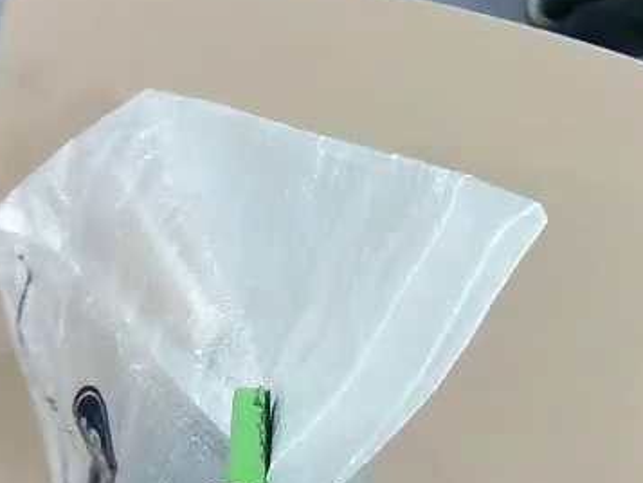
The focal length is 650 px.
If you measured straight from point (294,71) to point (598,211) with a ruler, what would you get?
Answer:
roughly 28.2 cm
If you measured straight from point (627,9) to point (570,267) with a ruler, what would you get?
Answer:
roughly 82.0 cm
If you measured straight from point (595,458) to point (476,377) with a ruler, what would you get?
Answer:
roughly 15.5 cm
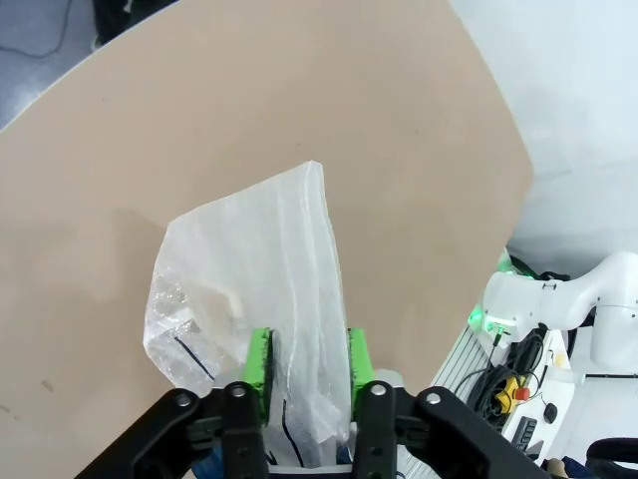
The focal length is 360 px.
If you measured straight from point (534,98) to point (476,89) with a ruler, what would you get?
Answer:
roughly 65.6 cm
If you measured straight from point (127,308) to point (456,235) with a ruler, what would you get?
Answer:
roughly 44.7 cm
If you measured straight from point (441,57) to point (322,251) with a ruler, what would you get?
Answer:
roughly 52.8 cm
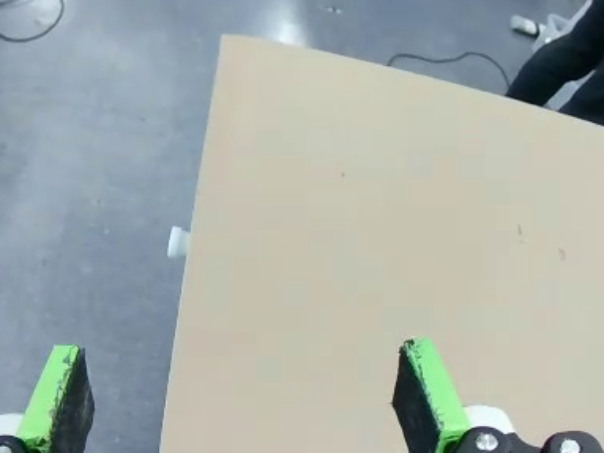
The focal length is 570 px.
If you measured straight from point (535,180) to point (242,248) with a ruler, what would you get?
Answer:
roughly 33.0 cm
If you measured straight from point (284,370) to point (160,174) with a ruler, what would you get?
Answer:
roughly 114.2 cm
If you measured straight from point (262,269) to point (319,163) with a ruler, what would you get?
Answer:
roughly 11.8 cm
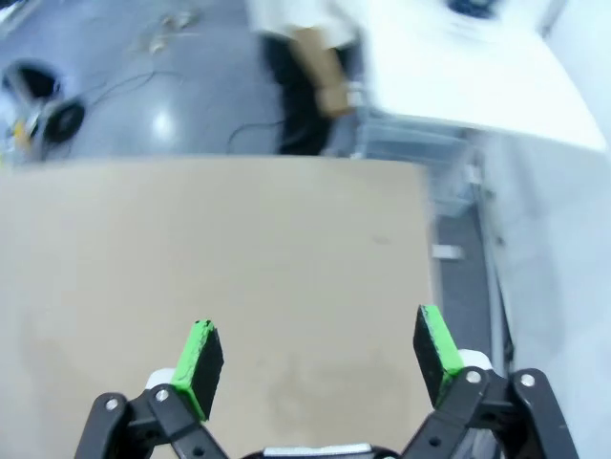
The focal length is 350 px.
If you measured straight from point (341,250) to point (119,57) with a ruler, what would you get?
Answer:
roughly 261.2 cm
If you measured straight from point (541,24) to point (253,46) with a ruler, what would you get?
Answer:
roughly 180.8 cm
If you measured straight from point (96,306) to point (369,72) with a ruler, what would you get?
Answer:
roughly 66.1 cm
